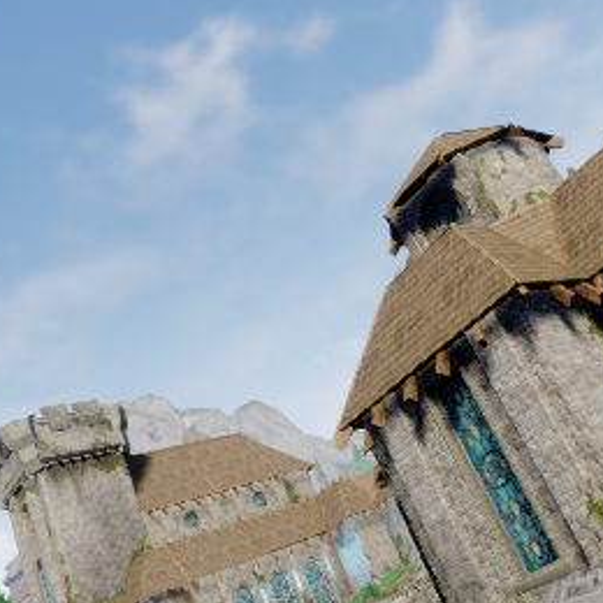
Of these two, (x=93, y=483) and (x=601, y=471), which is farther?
(x=93, y=483)

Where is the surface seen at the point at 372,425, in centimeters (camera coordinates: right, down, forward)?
(188, 312, 1875)

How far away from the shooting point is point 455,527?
17.4 meters

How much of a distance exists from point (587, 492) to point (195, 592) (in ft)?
134

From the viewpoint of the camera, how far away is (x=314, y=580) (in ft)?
180

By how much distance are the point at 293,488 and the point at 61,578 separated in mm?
18850

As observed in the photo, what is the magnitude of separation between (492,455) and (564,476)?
215cm

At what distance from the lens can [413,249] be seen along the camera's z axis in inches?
912

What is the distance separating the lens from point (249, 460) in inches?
2491

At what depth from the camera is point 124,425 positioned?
57.7m

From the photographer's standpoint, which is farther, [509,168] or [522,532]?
[509,168]

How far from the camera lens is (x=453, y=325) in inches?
668

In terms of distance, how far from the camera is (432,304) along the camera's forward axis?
722 inches

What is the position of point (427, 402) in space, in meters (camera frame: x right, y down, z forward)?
(3.17, 2.47, 17.99)

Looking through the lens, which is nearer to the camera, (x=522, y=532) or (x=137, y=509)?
(x=522, y=532)

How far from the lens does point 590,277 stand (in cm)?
1710

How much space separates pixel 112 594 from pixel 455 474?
1563 inches

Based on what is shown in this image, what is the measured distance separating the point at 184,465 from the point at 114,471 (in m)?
6.49

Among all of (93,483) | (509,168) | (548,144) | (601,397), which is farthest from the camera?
(93,483)

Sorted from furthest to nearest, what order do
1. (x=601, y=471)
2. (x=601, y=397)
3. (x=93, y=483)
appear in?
(x=93, y=483) > (x=601, y=397) > (x=601, y=471)

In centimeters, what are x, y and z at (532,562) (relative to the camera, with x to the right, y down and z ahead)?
(521, 584, 1620)

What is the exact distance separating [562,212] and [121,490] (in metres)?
43.8

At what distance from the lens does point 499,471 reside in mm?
16762
